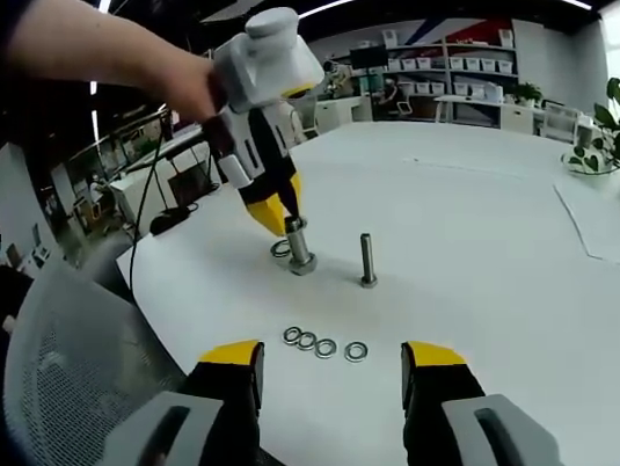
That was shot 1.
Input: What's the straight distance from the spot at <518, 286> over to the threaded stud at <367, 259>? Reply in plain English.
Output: 0.17 metres or so.
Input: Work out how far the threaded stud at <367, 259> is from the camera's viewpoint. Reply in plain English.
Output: Maybe 0.23 metres.
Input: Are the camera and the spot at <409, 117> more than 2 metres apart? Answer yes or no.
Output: Yes
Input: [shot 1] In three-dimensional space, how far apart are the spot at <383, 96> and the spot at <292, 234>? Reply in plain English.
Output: Looks like 4.40 metres.
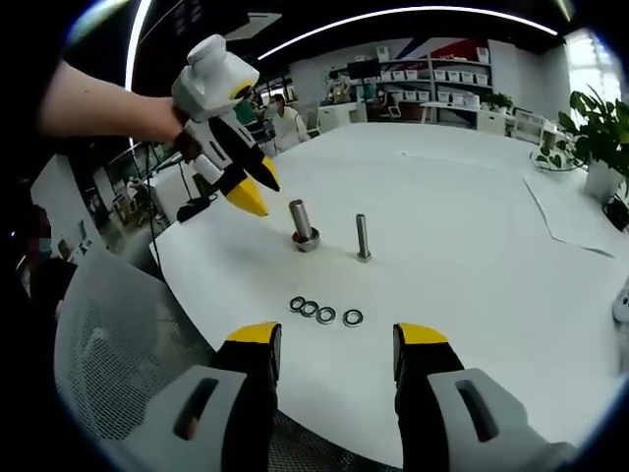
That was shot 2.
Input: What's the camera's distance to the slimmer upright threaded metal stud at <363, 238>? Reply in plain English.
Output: Approximately 0.23 metres.
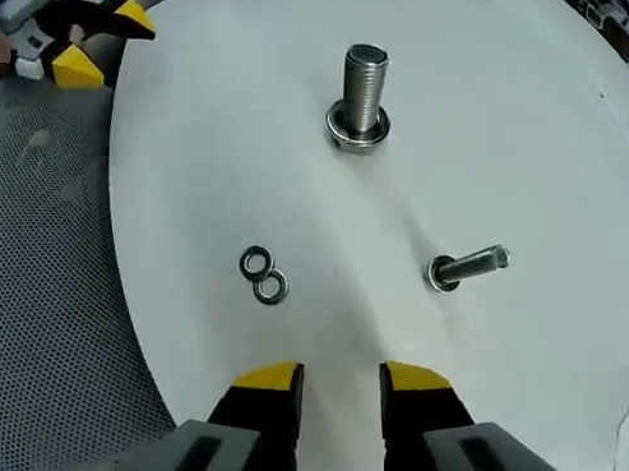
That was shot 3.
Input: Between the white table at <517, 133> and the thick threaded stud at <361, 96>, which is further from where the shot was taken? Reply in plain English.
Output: It's the white table.
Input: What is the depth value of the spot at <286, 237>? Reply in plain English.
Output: Its depth is about 0.15 metres.
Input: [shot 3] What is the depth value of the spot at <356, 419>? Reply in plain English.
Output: Looks like 0.12 metres.
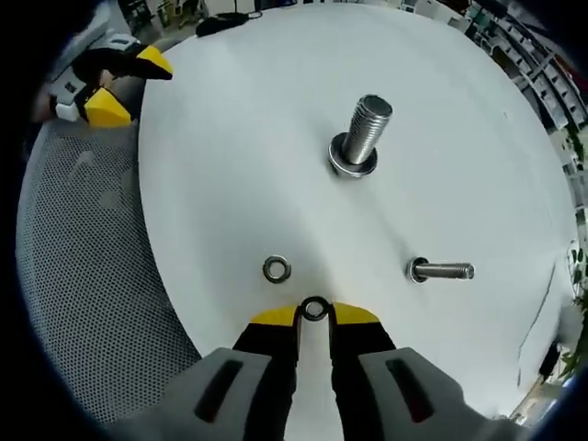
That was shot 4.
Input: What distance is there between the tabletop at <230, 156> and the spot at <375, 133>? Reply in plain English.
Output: Close to 0.12 metres.
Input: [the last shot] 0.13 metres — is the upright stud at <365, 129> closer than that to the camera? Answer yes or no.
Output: Yes
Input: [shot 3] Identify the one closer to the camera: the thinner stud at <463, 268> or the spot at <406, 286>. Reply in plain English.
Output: Should be the thinner stud at <463, 268>.
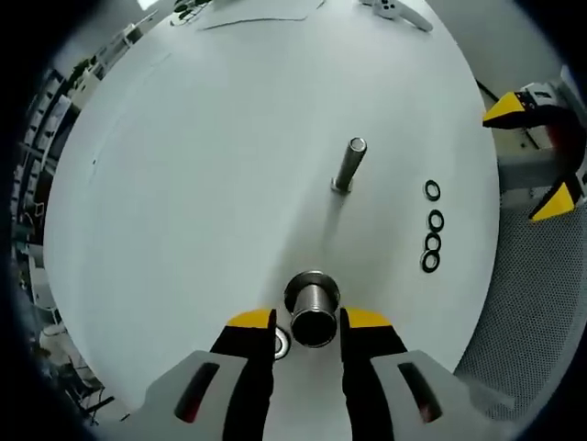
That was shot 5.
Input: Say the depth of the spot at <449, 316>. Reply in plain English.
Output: It's roughly 0.13 metres from the lens.
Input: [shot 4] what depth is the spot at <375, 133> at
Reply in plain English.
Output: Maybe 0.10 metres.
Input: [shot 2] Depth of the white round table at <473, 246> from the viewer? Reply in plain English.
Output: About 0.22 metres.
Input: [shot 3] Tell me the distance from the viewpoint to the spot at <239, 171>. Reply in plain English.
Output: Roughly 0.16 metres.
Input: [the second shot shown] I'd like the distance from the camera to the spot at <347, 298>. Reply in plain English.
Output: The spot at <347, 298> sits about 0.21 metres away.
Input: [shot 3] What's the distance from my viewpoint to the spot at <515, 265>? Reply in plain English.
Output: It's about 0.13 metres away.
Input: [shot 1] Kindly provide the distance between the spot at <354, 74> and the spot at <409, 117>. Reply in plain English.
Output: Roughly 1.30 metres.
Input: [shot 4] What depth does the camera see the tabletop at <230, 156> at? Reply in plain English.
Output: It's roughly 0.15 metres from the lens.
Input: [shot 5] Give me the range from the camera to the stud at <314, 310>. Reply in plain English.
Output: Maybe 0.07 metres.
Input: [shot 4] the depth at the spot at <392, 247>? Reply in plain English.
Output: That's 0.14 metres.
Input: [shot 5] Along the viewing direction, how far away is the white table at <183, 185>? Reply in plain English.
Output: The white table at <183, 185> sits about 0.15 metres away.
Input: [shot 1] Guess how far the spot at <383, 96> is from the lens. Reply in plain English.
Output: I'd estimate 3.71 metres.
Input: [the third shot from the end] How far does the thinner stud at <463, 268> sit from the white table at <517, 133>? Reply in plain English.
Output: Roughly 0.15 metres in a straight line.
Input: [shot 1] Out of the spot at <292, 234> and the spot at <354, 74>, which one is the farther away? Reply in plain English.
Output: The spot at <354, 74> is the more distant one.
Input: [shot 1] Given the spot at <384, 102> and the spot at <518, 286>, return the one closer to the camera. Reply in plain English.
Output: The spot at <518, 286> is nearer.
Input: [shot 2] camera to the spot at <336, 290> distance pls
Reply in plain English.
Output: 0.22 metres from the camera.
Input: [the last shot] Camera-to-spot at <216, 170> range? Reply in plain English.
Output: Looks like 0.16 metres.
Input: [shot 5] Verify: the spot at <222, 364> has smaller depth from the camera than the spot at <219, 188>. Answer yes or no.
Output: Yes
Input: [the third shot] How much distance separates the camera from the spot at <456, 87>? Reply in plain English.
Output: About 0.17 metres.
